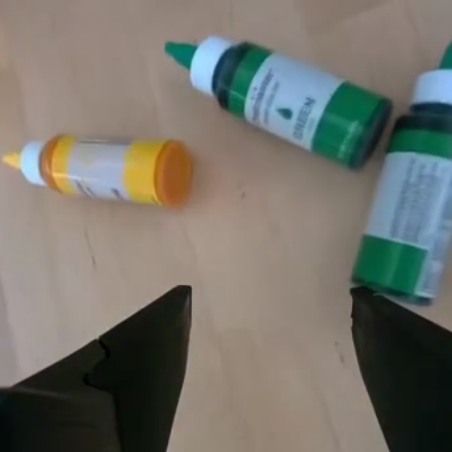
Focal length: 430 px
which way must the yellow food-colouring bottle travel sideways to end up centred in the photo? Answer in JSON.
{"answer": "right"}
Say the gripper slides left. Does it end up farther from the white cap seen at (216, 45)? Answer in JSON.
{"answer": false}
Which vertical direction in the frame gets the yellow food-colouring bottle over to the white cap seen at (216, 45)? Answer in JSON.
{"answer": "up"}
